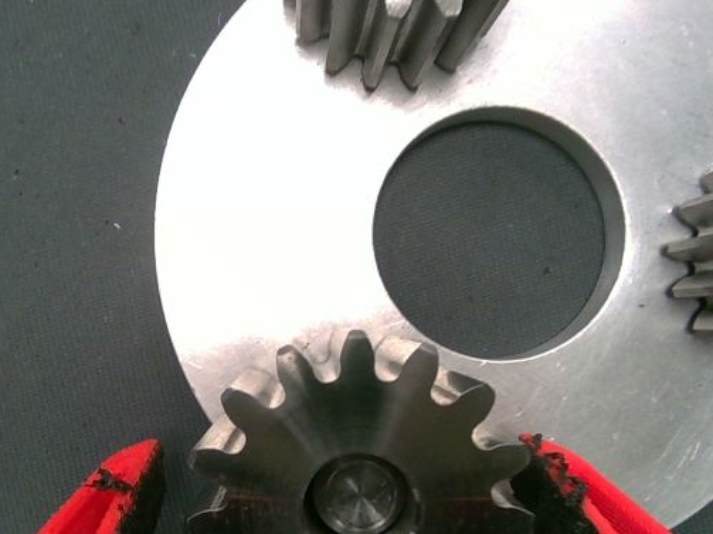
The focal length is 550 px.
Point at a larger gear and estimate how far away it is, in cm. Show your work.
Location: (357, 506)
Edges: (212, 498), (507, 492)
Size in the image = sqrt((507 - 212)^2 + (498 - 492)^2) = 295 px
Physical size ≈ 4.4 cm
Distance = focal length * physical size / size in the image = 550 * 4.4 / 295 = 8.2 cm
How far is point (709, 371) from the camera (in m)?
0.113
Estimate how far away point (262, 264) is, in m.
0.113
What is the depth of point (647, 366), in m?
0.113
